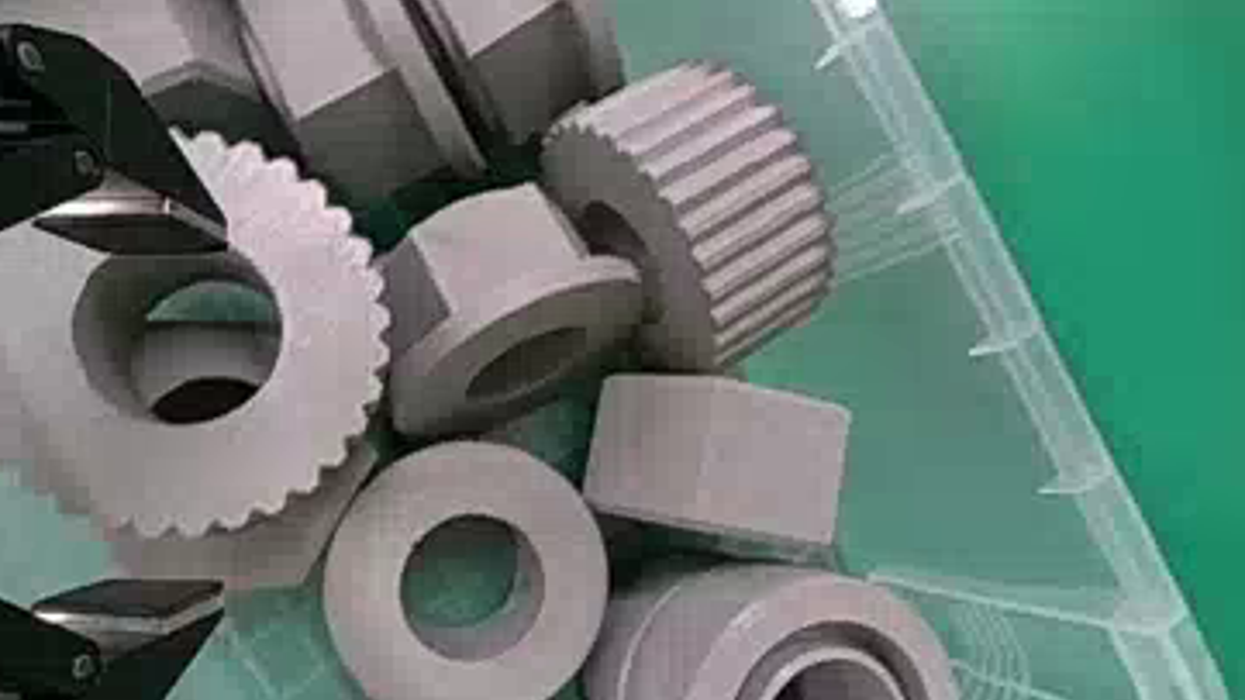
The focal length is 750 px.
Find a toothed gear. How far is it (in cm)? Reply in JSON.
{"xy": [677, 167], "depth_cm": 21.9}
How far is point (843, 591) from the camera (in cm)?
22.9
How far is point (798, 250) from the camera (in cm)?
23.5
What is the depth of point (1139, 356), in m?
0.404
